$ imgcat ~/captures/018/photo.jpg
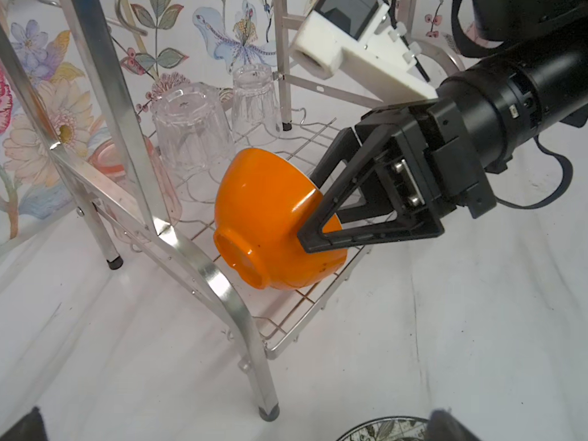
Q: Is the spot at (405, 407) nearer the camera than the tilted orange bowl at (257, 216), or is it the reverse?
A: The tilted orange bowl at (257, 216).
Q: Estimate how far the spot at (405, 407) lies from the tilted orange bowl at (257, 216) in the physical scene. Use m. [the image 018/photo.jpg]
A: 0.177m.
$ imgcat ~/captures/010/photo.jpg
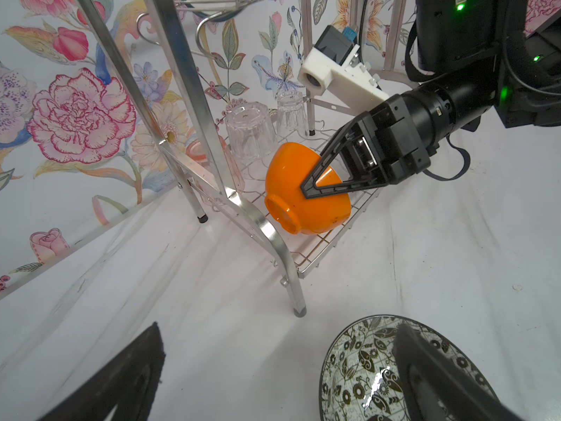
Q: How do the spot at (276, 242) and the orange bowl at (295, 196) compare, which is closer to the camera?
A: The spot at (276, 242).
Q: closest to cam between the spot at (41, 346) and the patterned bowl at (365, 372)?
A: The patterned bowl at (365, 372).
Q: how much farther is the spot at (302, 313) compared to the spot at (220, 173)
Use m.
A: 0.084m.
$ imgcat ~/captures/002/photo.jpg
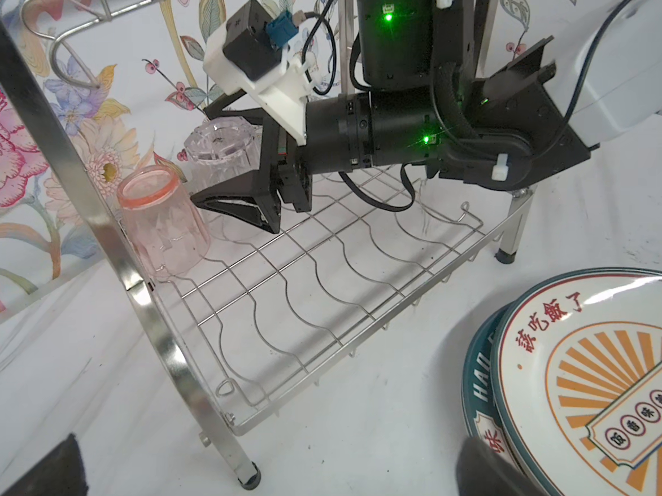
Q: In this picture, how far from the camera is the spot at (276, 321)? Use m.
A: 0.372m.
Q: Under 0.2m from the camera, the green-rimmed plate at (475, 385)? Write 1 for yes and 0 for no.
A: 0
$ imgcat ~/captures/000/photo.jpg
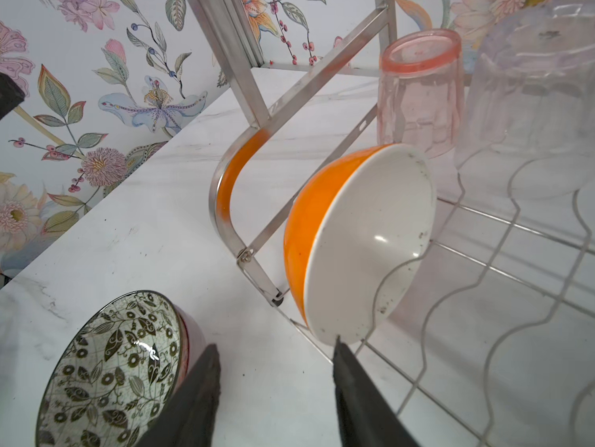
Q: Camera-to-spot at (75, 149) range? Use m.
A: 0.509m.
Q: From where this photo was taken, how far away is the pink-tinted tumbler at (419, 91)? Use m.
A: 0.211m.
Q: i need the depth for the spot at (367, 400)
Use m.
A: 0.071m.
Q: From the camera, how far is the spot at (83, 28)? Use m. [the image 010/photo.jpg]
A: 0.349m.
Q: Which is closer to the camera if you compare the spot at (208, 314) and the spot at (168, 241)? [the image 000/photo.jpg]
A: The spot at (208, 314).
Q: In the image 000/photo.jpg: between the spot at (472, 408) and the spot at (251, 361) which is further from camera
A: The spot at (251, 361).
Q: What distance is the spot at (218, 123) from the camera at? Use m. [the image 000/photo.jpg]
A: 0.540m.
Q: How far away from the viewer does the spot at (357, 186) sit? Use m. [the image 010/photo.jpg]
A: 0.228m.
